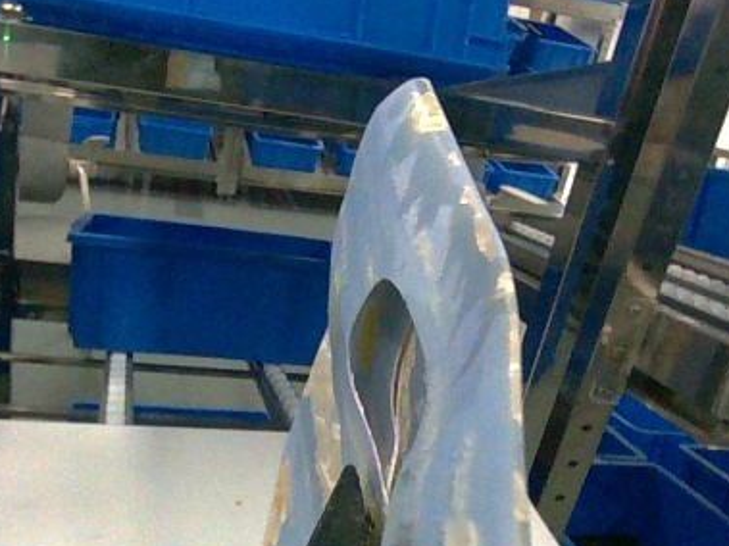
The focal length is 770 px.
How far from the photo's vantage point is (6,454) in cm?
63.4

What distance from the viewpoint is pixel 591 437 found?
2.901ft

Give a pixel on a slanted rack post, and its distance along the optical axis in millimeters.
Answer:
(641,220), 790 millimeters

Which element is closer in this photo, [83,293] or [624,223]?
[624,223]

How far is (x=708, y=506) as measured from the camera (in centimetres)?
128.2

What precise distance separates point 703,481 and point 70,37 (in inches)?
53.15

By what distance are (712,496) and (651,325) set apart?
0.75m

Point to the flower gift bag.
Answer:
[449,277]

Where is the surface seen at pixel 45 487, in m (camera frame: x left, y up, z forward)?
(0.262, -0.177, 0.608)

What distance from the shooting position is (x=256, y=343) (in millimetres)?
1165

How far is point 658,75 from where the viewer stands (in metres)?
0.72

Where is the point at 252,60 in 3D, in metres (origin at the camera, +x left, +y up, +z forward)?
(0.087, 0.166, 0.605)

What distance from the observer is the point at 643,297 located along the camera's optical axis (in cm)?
82.9

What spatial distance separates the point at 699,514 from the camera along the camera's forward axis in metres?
1.29

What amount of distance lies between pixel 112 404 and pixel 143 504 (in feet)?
1.02

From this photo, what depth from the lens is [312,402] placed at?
0.423 feet

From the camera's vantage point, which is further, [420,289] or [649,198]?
[649,198]

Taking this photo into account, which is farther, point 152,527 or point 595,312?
point 595,312

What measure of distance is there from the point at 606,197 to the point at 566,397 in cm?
23.2
